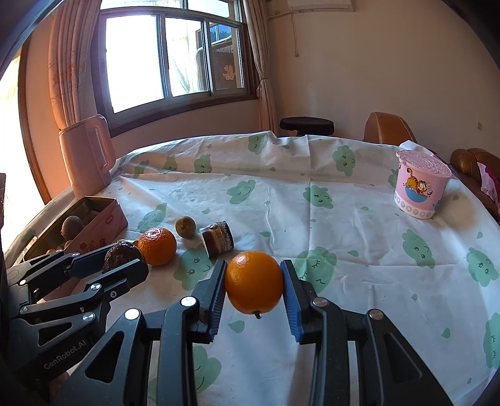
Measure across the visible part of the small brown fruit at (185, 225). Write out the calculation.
True size ≈ 2.7 cm
Edges: (181, 217), (191, 237)
Apparent size = √((191 − 181)² + (237 − 217)²) = 22 px
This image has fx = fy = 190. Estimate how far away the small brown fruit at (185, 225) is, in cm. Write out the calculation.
Depth = focal length × true size / apparent size = 190 × 2.7 / 22 = 23.3 cm
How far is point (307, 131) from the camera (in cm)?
179.0
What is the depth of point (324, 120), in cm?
185.9
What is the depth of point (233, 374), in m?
0.103
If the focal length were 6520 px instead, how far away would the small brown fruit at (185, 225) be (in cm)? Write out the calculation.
Depth = focal length × true size / apparent size = 6520 × 2.7 / 22 = 800.2 cm
